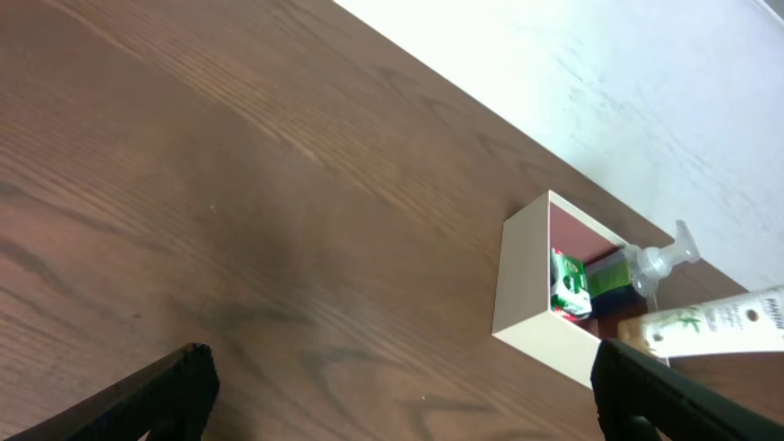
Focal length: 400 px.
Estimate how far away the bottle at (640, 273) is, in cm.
50.9
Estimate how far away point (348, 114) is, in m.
0.548
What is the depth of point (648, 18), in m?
0.582
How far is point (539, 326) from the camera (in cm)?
43.5
